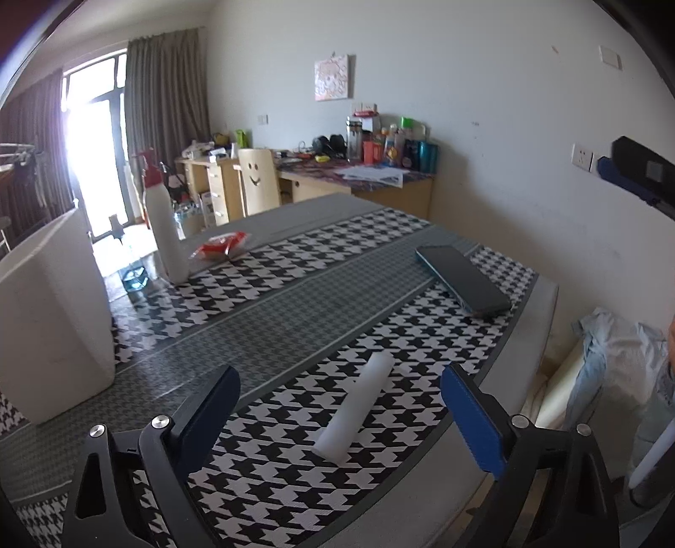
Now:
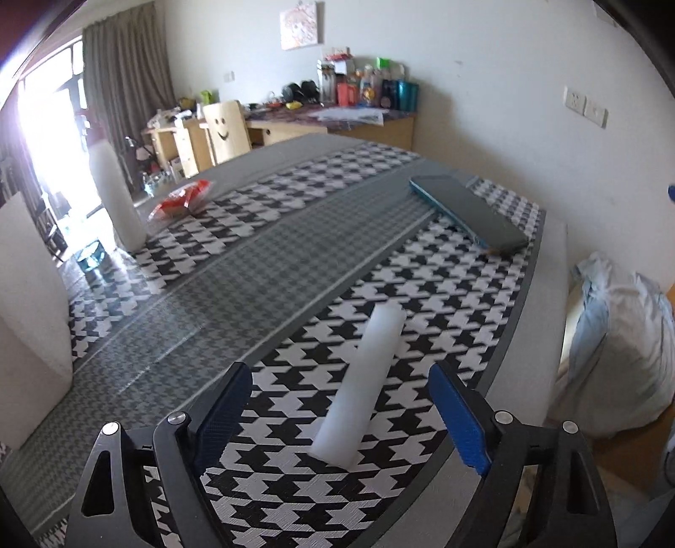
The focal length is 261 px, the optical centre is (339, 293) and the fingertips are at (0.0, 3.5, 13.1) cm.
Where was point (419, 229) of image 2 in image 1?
[417, 295]
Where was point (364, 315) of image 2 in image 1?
[363, 360]
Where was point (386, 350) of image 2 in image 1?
[376, 385]
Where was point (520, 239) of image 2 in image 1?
[503, 303]
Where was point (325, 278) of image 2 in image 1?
[337, 330]
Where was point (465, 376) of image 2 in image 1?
[436, 409]
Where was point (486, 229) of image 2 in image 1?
[472, 295]
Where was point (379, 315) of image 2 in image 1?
[374, 361]
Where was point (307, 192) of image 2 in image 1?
[329, 255]
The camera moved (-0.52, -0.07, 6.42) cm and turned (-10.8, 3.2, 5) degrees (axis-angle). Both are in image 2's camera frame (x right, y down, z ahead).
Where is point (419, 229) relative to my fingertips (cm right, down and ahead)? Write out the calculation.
In image 1: (417, 295)
Lens distortion: too large to triangulate
Estimated depth ≈ 25.5 cm
Right of the camera ≈ 8.3 cm
Down from the camera ≈ -6.7 cm
Offset = (right, down, depth) - fingertips = (8.3, -6.7, 25.5) - (0.0, 3.5, 13.1) = (8.3, -10.2, 12.4) cm
Between the fingers? no
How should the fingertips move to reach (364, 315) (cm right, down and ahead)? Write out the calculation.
In image 1: (363, 360)
Lens distortion: too large to triangulate
Estimated depth ≈ 18.3 cm
Right of the camera = (x - centre x) × depth / focal length = (364 - 339) × 18.3 / 261 = 1.8 cm
Down from the camera = (y - centre y) × depth / focal length = (315 - 293) × 18.3 / 261 = 1.5 cm
Offset = (right, down, depth) - fingertips = (1.8, 1.5, 18.3) - (0.0, 3.5, 13.1) = (1.8, -2.0, 5.2) cm
Between the fingers? no
